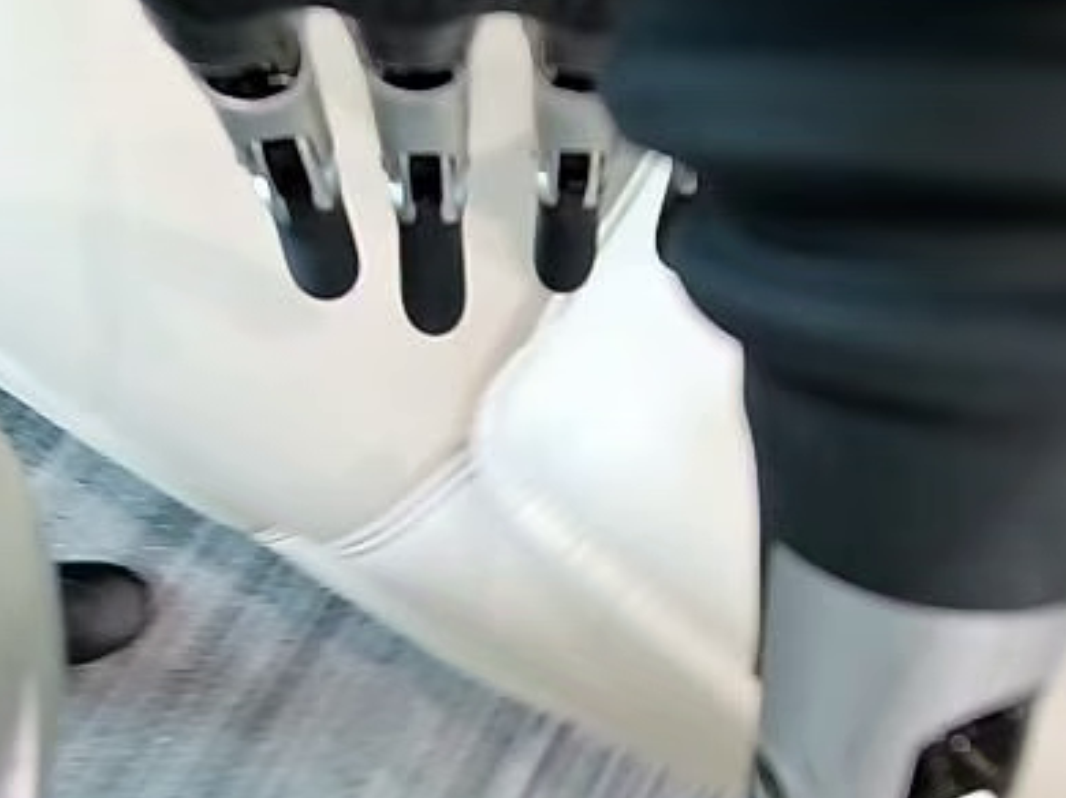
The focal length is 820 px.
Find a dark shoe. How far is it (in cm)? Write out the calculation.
Location: (107, 605)
Endpoints: (103, 563), (111, 650)
Span in pixels = √((111 − 103)² + (650 − 563)²) = 87 px
Physical span ≈ 6.0 cm
Depth = focal length × physical span ÷ span in pixels = 820 × 6.0 ÷ 87 = 56.6 cm
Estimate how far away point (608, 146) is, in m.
0.143
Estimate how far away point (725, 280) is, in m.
0.064
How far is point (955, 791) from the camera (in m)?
0.074
